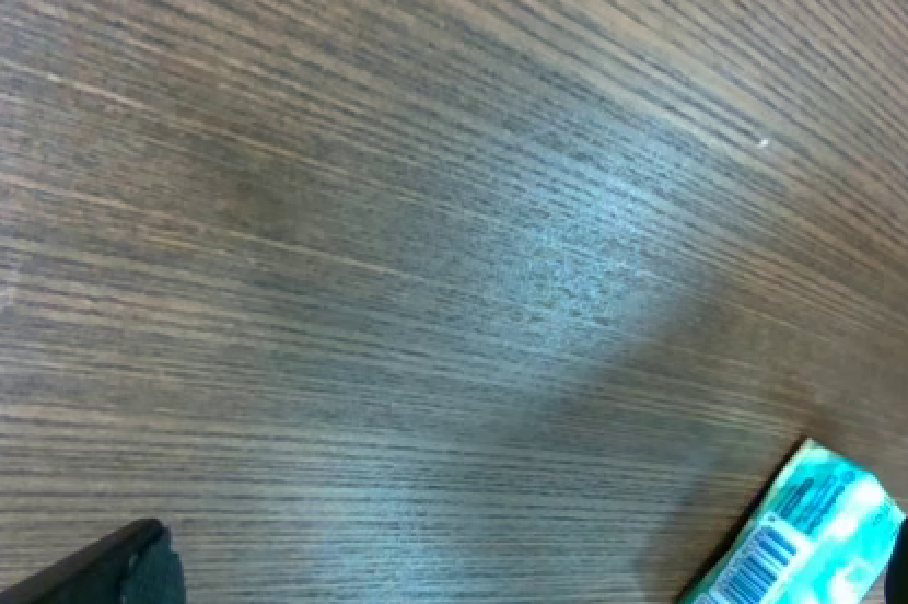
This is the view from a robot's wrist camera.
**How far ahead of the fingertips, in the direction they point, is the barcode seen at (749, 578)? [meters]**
0.084 meters

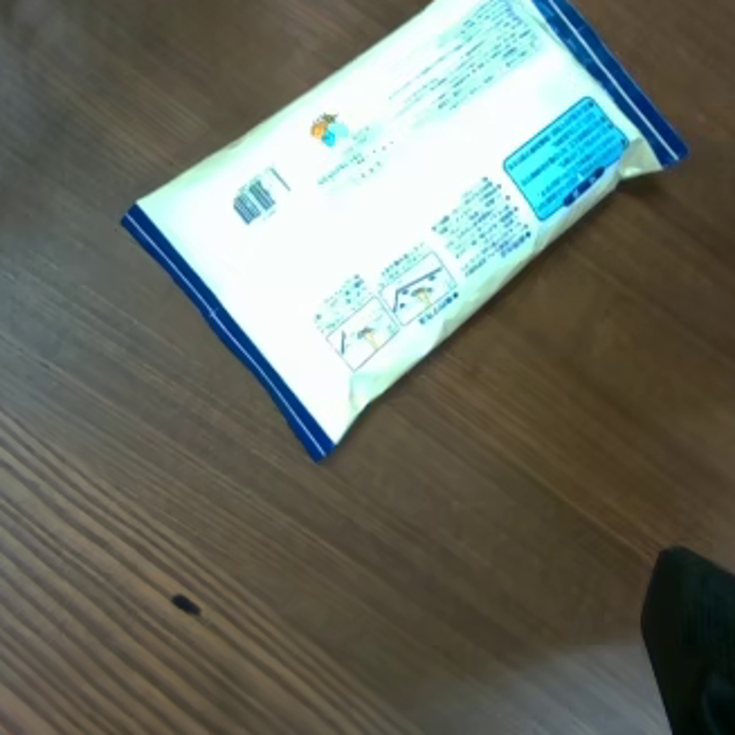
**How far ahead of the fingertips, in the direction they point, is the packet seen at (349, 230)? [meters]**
0.242 meters

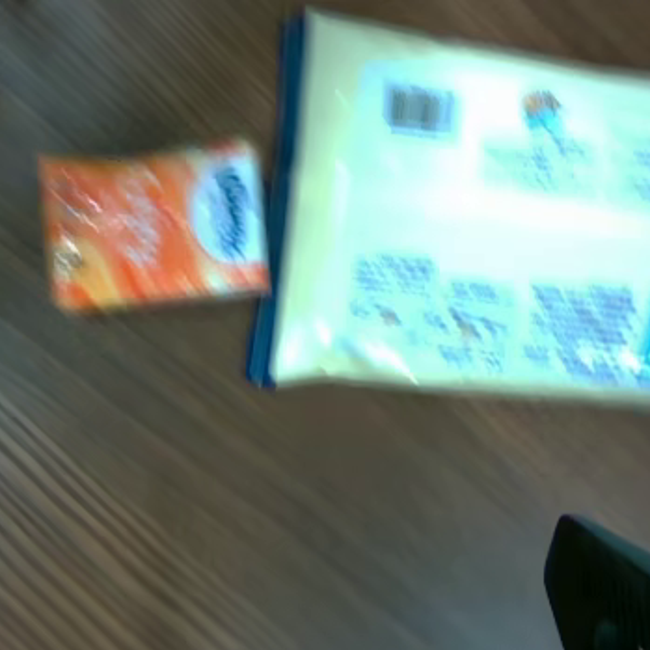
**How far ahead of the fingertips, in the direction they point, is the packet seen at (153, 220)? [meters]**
0.142 meters

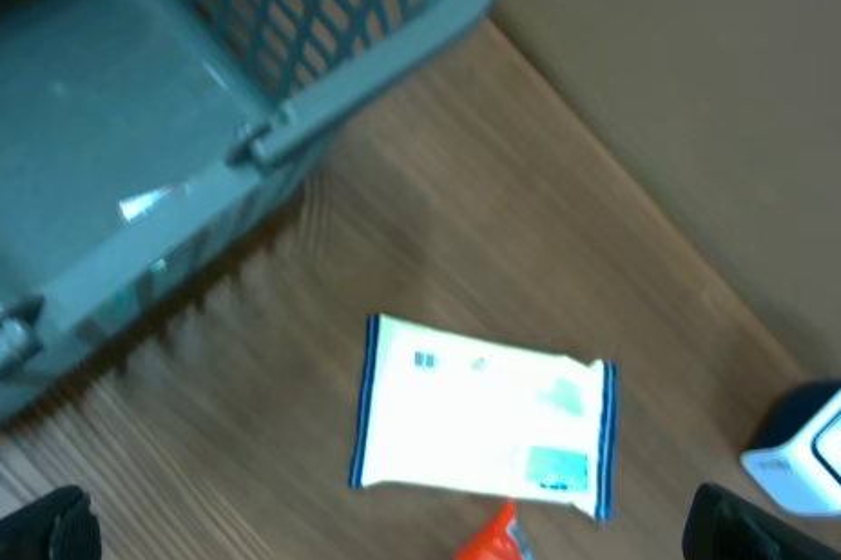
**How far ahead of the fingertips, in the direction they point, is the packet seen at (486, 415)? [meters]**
0.328 meters

